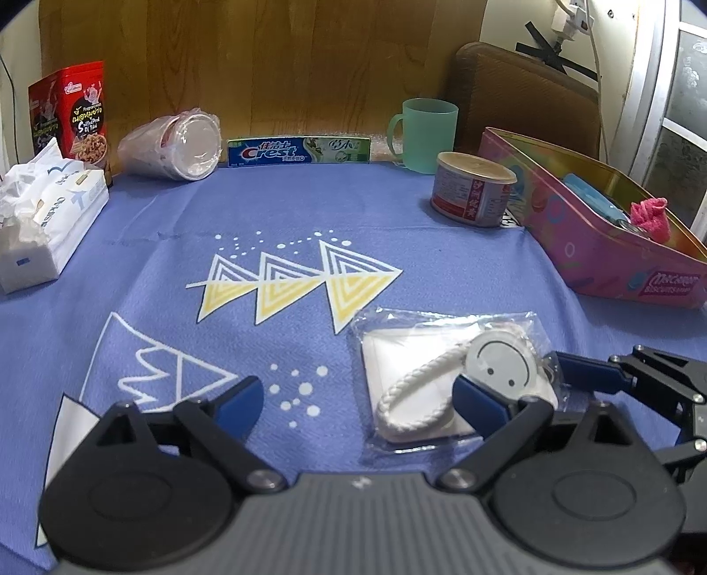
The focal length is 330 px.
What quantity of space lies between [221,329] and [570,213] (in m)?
0.291

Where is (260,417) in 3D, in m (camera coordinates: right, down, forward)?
(-0.048, 0.054, 0.145)

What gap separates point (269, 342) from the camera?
6.99 inches

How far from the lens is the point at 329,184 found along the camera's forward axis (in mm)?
356

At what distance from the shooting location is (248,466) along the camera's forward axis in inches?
2.45

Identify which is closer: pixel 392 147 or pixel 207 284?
pixel 207 284

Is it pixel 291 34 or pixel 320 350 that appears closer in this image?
pixel 320 350

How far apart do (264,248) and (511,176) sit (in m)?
0.250

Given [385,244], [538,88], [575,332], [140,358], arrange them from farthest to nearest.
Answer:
[538,88] → [385,244] → [575,332] → [140,358]

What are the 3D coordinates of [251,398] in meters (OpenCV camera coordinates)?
(-0.045, 0.039, 0.127)

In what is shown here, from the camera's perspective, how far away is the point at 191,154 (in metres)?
0.332

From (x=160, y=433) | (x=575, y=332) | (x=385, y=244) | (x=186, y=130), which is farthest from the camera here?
(x=186, y=130)

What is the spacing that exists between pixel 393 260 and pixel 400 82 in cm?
37.6

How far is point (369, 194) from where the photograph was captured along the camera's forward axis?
1.122 ft

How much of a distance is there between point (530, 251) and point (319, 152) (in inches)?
12.16

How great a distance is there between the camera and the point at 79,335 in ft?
0.509

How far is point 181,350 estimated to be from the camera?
0.165m

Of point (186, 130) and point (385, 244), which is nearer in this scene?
point (385, 244)

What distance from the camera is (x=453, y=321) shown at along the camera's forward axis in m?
0.197

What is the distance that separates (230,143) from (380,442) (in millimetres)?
418

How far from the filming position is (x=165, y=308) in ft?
0.608

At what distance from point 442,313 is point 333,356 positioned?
0.079 m

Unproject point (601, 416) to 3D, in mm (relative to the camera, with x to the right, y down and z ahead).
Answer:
(74, 35, 78)
